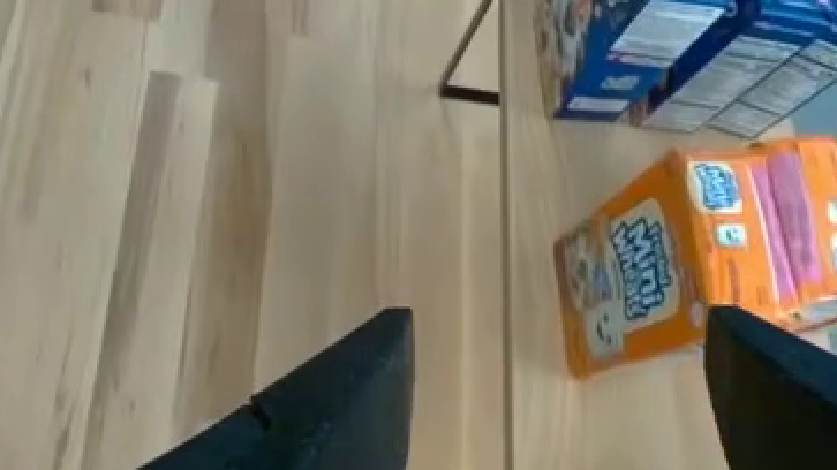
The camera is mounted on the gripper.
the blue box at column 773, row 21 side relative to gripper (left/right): right
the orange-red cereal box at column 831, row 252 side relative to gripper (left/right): right
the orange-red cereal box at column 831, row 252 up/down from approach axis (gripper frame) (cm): down by 6.4
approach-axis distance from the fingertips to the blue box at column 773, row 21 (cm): 25.5
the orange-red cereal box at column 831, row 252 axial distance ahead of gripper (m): 0.174
